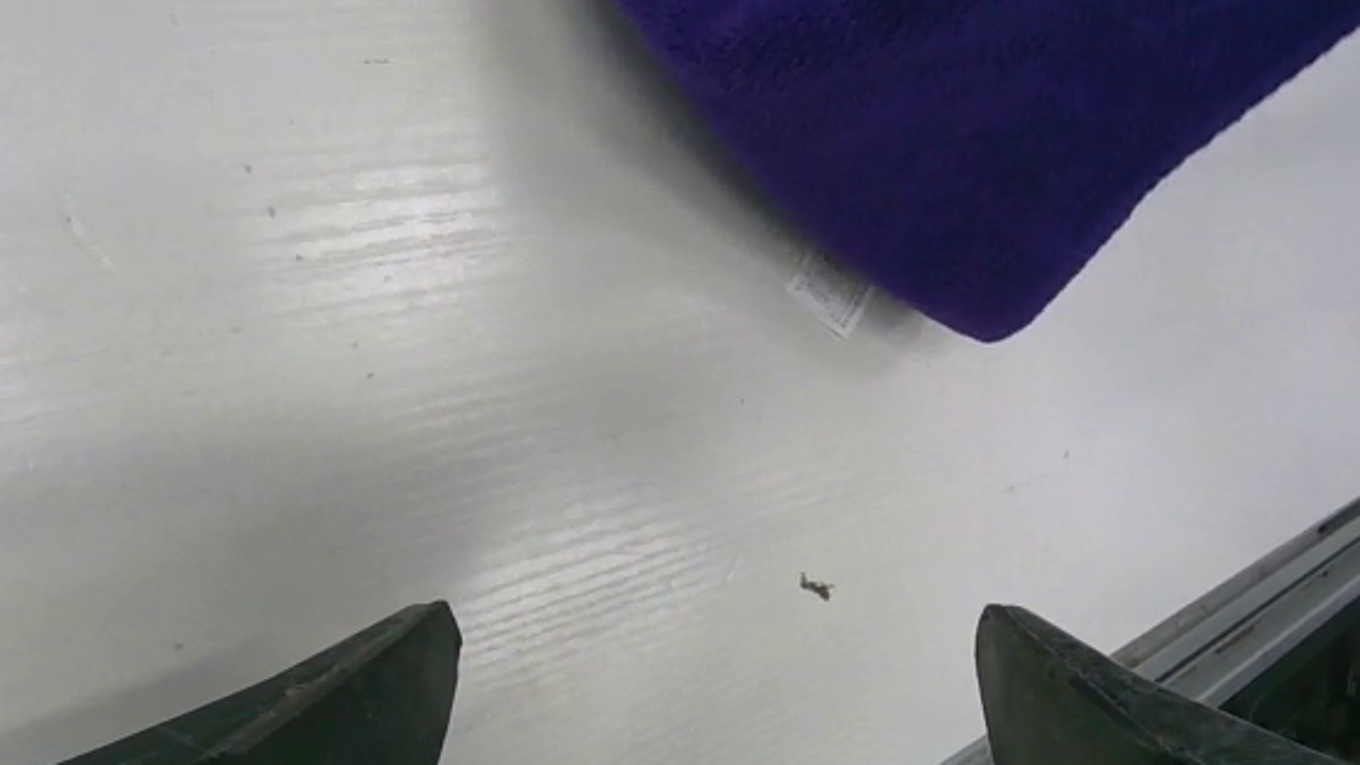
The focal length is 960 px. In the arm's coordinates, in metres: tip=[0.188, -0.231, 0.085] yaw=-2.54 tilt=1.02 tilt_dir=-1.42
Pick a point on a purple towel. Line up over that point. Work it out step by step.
Purple towel: pixel (960, 96)
Spot straight below the gripper: (522, 587)
Gap right in the picture ~ 0.070 m
Gap up in the picture ~ 0.104 m
Picture right, in the arm's axes = (cos(yaw), sin(yaw)) = (cos(-2.54), sin(-2.54)) = (-0.824, -0.566)
Picture up, in the arm's axes = (-sin(yaw), cos(yaw)) = (0.566, -0.824)
Move = gap right * picture right + gap up * picture up = 0.070 * (-0.824, -0.566) + 0.104 * (0.566, -0.824) = (0.001, -0.125) m
Target = tip + move = (0.188, -0.231) + (0.001, -0.125) = (0.189, -0.356) m
Distance to move = sqrt(0.001**2 + (-0.125)**2) = 0.125 m
Lined up before the move (within 0.02 m)? 0.125 >= 0.02, so no
